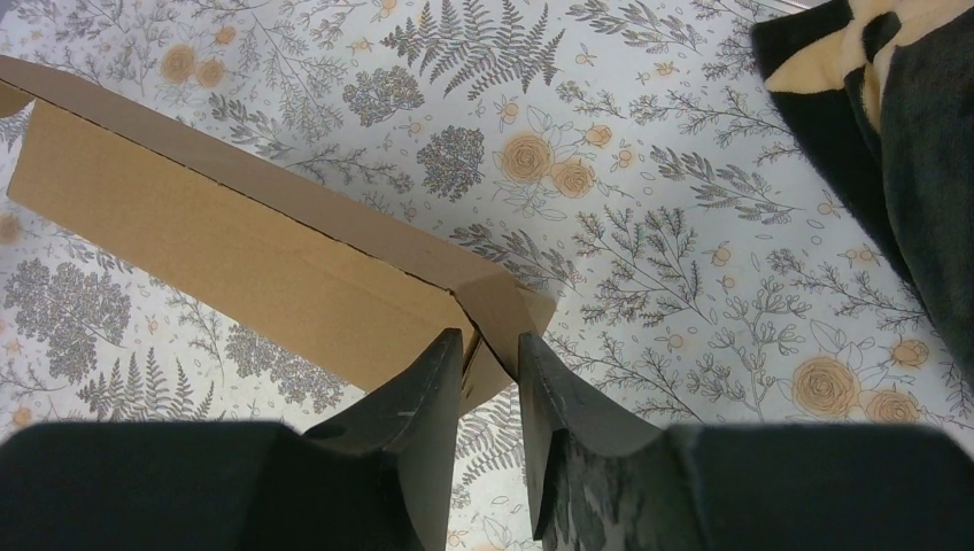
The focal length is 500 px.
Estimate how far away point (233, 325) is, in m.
0.425
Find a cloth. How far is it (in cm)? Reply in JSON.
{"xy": [573, 140], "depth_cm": 38.3}
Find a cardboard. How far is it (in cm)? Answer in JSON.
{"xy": [326, 274], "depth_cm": 19.9}
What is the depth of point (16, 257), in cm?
48.7
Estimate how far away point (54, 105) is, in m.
0.231
